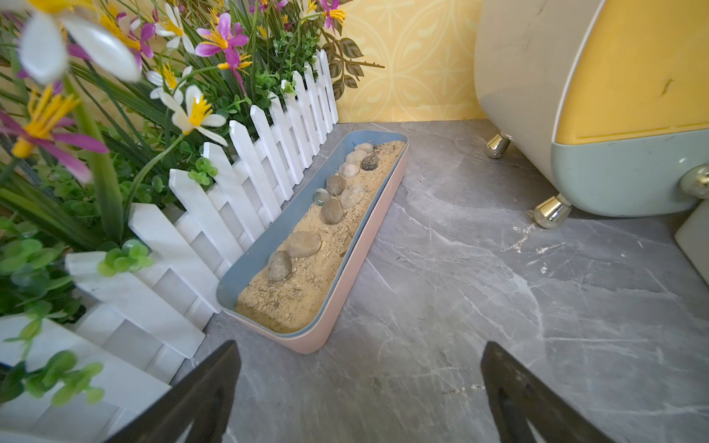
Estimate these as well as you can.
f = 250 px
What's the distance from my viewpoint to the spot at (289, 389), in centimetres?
17.8 centimetres or so.
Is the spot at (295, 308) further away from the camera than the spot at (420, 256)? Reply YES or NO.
NO
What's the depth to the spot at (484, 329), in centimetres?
The spot at (484, 329) sits about 18.7 centimetres away.
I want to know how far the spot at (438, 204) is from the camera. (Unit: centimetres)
Estimated at 29.0 centimetres.
